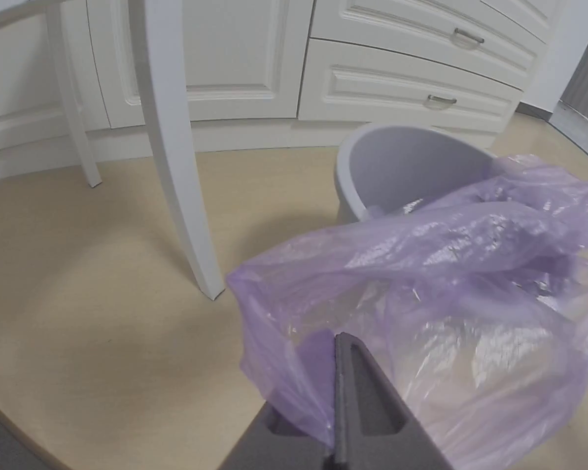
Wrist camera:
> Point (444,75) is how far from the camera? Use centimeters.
50.3
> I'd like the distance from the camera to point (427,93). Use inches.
21.4
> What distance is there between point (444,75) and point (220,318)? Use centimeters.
72.4
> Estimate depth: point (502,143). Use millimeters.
854
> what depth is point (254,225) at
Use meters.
0.448
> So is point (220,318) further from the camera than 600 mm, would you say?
nope
